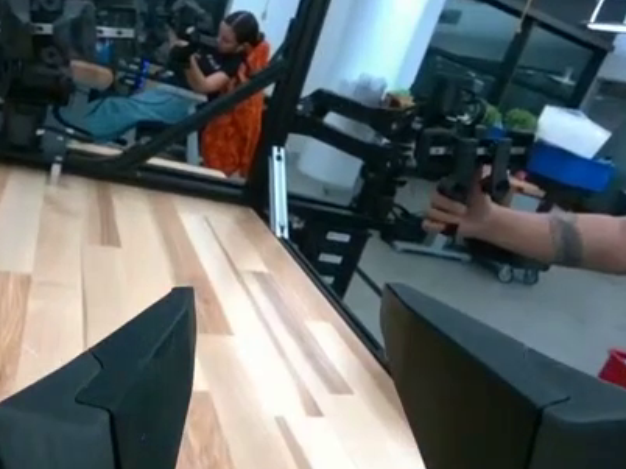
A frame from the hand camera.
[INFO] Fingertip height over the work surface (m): 0.20
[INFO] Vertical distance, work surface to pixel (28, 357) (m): 0.00
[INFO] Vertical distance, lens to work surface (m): 0.25
